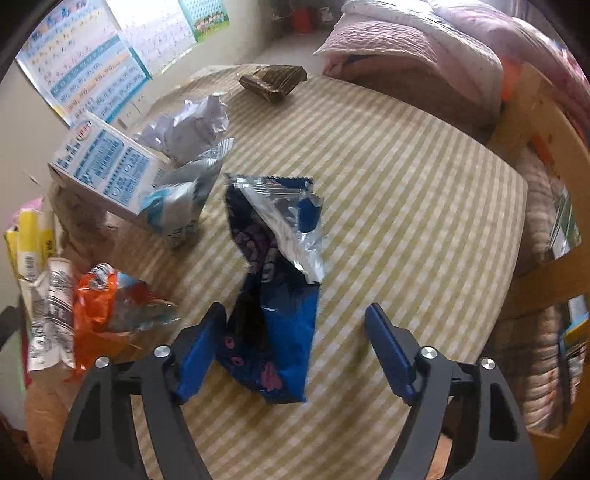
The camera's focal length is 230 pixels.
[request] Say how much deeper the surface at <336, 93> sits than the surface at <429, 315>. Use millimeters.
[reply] Approx. 85 millimeters
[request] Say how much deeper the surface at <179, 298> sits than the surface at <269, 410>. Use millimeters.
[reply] Approx. 35 millimeters
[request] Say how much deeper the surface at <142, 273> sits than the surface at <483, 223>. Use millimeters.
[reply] Approx. 35 millimeters
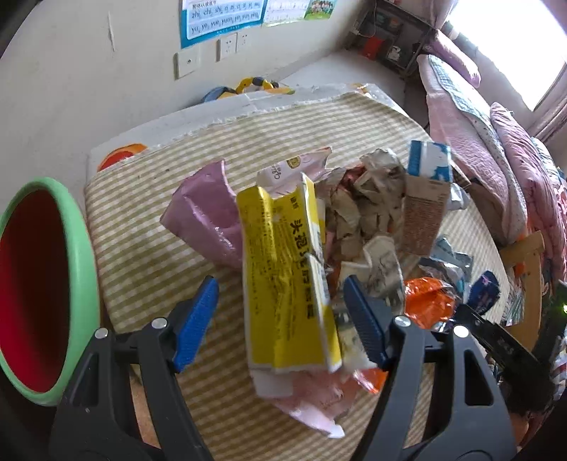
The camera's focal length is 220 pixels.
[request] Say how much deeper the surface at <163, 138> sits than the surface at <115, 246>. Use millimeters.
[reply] Approx. 56 millimeters
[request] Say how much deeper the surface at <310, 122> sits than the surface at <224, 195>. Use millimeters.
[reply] Approx. 121 millimeters
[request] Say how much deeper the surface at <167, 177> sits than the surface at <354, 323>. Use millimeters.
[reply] Approx. 99 millimeters
